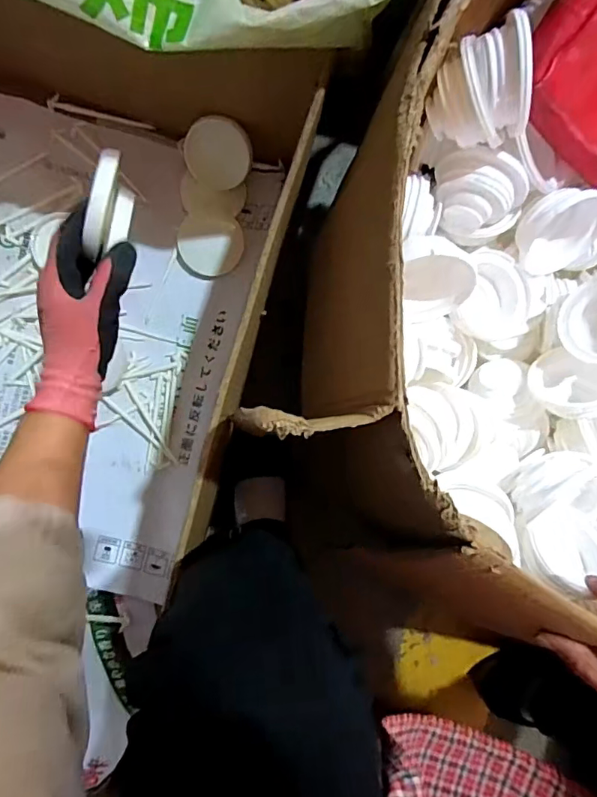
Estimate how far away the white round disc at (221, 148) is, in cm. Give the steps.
Endpoints: (217, 115), (217, 191)
Real size ≈ 9.1 cm
Size in pixels = 191 − 115 = 76 px
Focal length ≈ 510 px
Distance from the camera = focal length × real size / size in pixels = 510 × 9.1 / 76 = 61.1 cm
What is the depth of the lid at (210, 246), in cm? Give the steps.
Endpoints: (176, 246), (244, 246)
Real size ≈ 8.7 cm
Size in pixels = 244 − 176 = 68 px
Distance from the camera = focal length × real size / size in pixels = 510 × 8.7 / 68 = 65.2 cm
